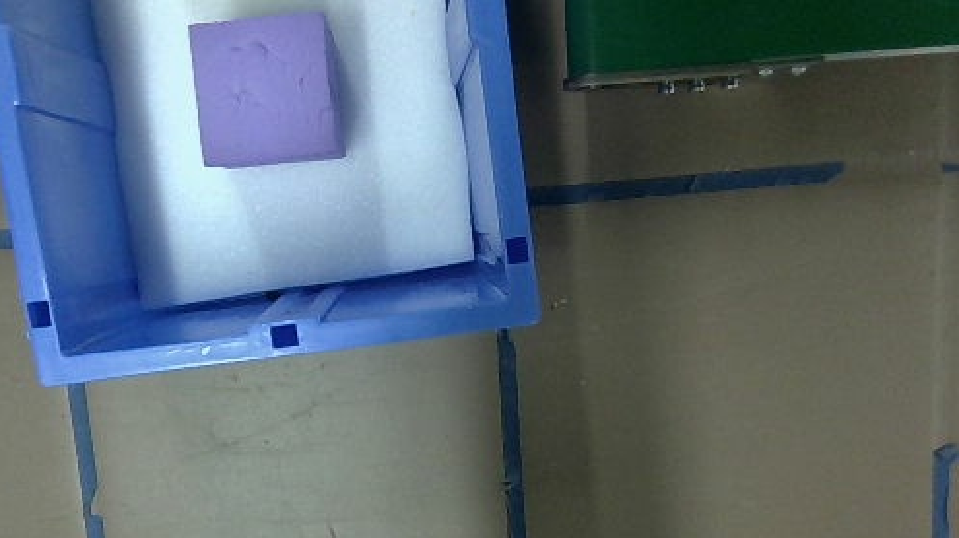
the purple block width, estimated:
2.4 inches
